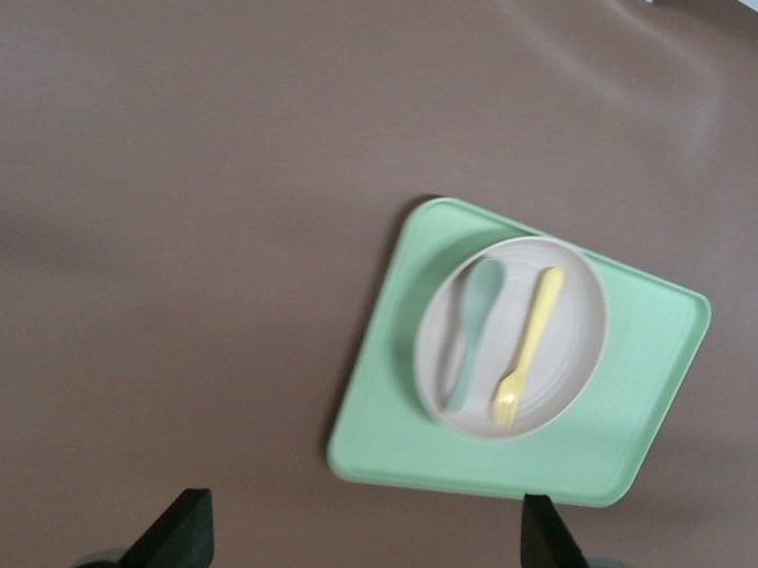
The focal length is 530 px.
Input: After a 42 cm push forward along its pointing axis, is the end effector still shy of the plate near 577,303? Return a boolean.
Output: False
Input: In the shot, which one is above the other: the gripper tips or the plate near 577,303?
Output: The plate near 577,303
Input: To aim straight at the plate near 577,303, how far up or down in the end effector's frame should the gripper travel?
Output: Up by 5.3 cm
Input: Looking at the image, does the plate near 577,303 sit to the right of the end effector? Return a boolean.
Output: True
